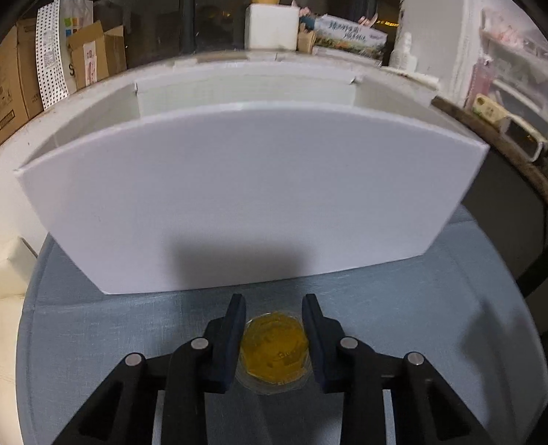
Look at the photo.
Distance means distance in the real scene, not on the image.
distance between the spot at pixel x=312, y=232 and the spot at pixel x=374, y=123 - 67 mm
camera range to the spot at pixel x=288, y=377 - 89 mm
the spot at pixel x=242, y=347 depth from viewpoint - 95 mm
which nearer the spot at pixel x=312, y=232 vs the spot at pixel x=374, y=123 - the spot at pixel x=374, y=123
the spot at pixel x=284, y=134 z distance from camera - 78 mm
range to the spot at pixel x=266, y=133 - 77 mm
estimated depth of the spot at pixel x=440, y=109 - 455 mm
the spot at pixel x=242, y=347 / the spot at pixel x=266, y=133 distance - 94 mm
